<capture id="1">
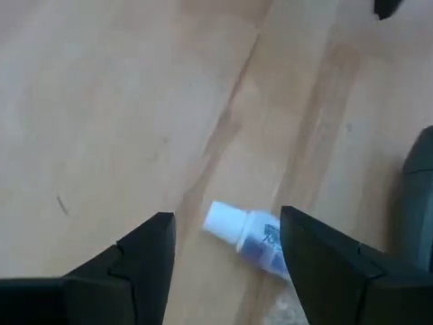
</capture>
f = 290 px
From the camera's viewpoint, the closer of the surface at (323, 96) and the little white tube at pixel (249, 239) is the little white tube at pixel (249, 239).
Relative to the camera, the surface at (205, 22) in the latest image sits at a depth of 20.8cm.
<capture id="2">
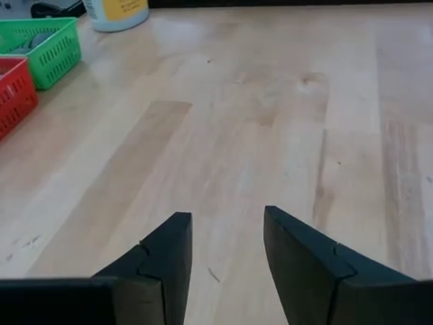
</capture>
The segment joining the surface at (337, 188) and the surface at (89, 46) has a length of 44.8cm.
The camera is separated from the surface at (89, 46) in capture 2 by 47.9cm.
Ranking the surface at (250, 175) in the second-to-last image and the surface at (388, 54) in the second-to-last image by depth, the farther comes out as the surface at (388, 54) in the second-to-last image.
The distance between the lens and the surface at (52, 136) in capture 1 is 16.0cm.
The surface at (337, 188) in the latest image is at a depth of 23.5cm.
